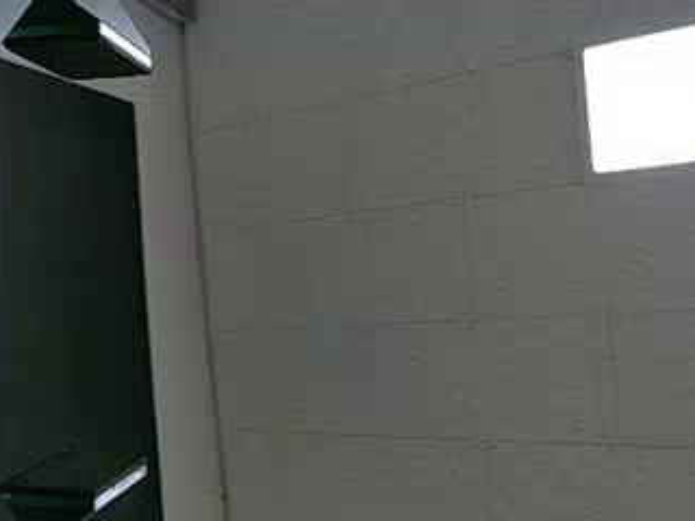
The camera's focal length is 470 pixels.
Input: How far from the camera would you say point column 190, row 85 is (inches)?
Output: From where the picture was taken, point column 190, row 85 is about 55.9 in away.
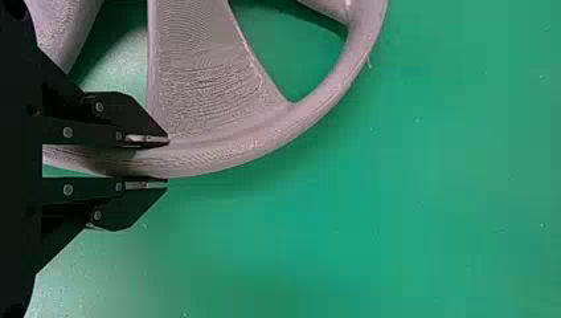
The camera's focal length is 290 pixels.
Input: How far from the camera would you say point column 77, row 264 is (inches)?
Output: From where the picture was taken, point column 77, row 264 is about 10.0 in away.
